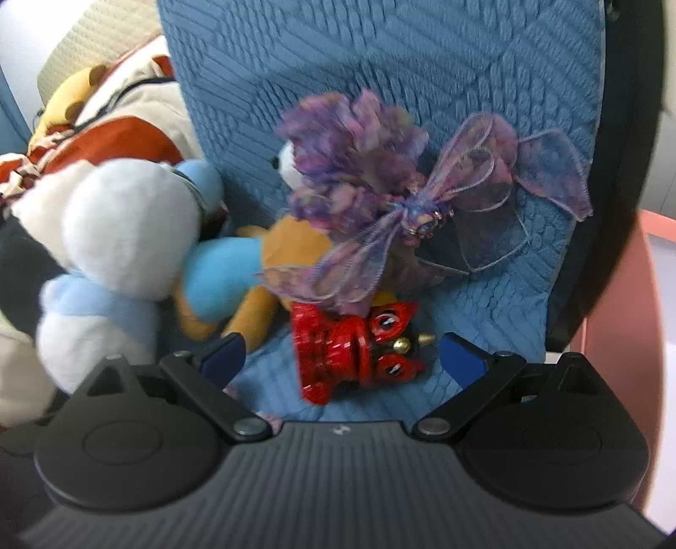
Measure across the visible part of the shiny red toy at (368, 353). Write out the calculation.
Actual size ≈ 6.7 cm
Edges: (296, 354), (415, 353)
Size in pixels = √((415 − 296)² + (354 − 353)²) = 119 px
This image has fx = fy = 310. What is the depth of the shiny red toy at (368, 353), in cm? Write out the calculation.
Depth = focal length × actual size ÷ size in pixels = 310 × 6.7 ÷ 119 = 17.5 cm
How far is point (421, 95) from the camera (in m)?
0.17
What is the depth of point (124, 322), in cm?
18.9
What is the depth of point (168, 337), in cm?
23.7
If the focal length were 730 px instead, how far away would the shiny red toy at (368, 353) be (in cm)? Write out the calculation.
Depth = focal length × actual size ÷ size in pixels = 730 × 6.7 ÷ 119 = 41.1 cm
